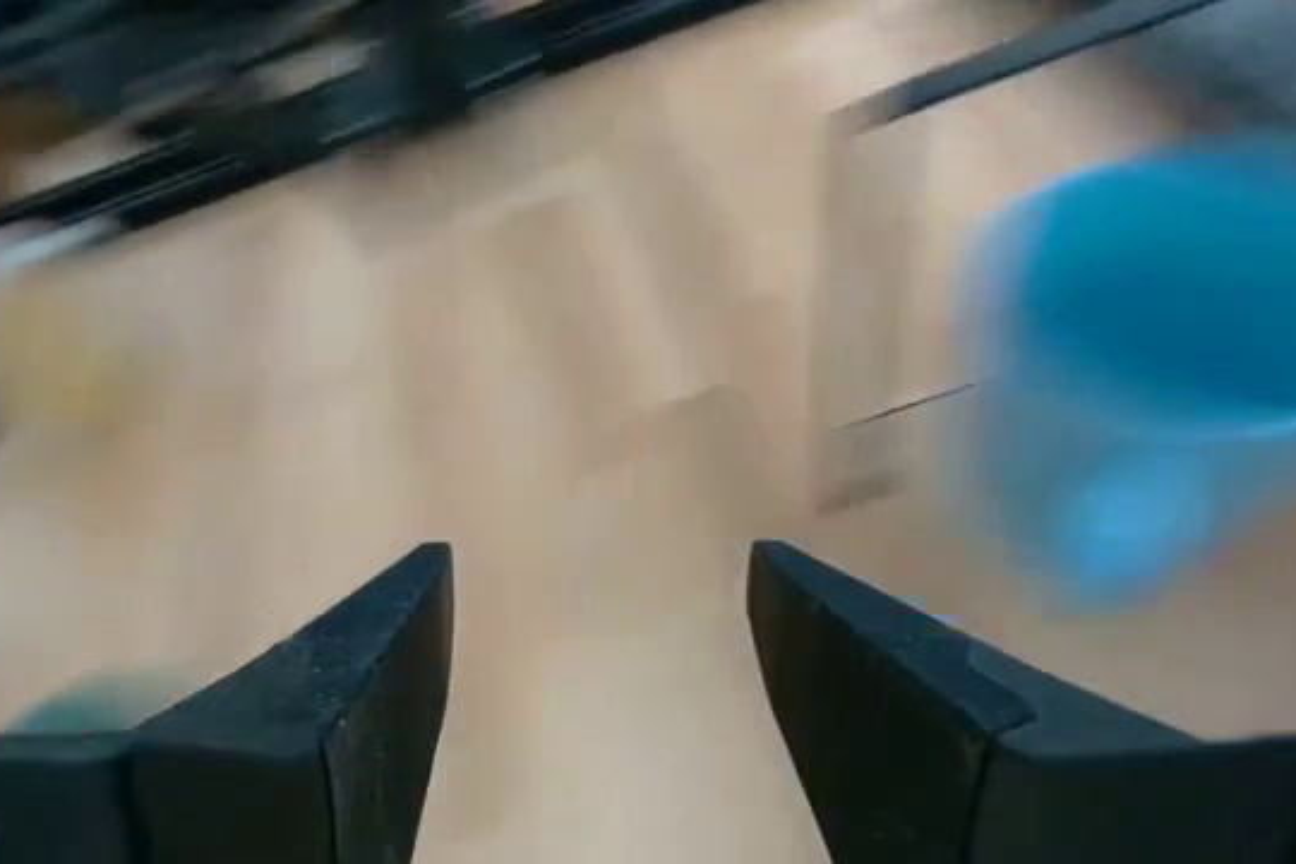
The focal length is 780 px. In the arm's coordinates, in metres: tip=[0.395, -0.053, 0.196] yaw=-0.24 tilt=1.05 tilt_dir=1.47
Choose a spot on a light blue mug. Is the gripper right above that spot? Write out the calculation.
Light blue mug: at (1136, 310)
Going straight down, the gripper lands at: (711, 847)
Error right in the picture ≈ 0.140 m
Error up in the picture ≈ 0.107 m
Picture right, in the arm's axes = (cos(yaw), sin(yaw)) = (cos(-0.24), sin(-0.24)) = (0.971, -0.238)
Picture up, in the arm's axes = (-sin(yaw), cos(yaw)) = (0.238, 0.971)
Move = error right · picture right + error up · picture up = 0.140 · (0.971, -0.238) + 0.107 · (0.238, 0.971) = (0.161, 0.071) m
New position = tip + move = (0.395, -0.053) + (0.161, 0.071) = (0.556, 0.018) m
Distance to move = √(0.161² + 0.071²) = 0.176 m
Lined up (within 0.02 m)? 0.176 ≥ 0.02, so no
